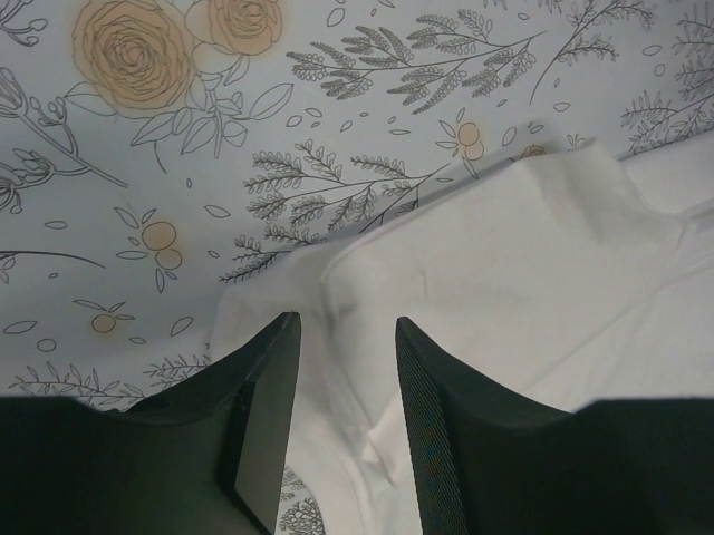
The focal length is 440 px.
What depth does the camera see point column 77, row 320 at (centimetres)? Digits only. 17
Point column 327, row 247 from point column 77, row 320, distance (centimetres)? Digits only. 10
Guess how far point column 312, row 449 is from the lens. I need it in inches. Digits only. 9
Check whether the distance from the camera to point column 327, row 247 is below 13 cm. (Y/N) N
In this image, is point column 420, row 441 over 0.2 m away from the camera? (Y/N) N
